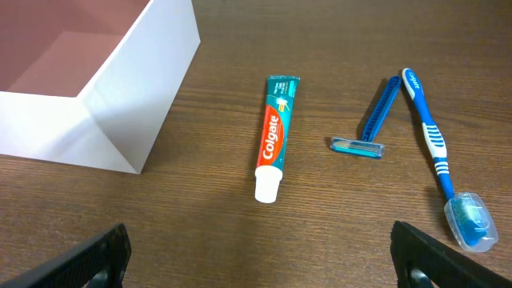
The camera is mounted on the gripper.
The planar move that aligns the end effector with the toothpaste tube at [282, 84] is 0.027 meters right and 0.017 meters up.
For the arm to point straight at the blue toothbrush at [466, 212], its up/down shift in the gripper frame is 0.044 meters down.
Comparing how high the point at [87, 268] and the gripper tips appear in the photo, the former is lower.
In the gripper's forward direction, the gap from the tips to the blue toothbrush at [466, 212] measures 0.069 meters.
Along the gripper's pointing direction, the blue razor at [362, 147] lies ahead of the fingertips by 0.128 meters.
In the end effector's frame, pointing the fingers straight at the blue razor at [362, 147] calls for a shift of 0.091 meters right and 0.024 meters down.
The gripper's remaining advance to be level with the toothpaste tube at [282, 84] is 0.188 meters.
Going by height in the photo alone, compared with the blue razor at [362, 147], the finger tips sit lower.
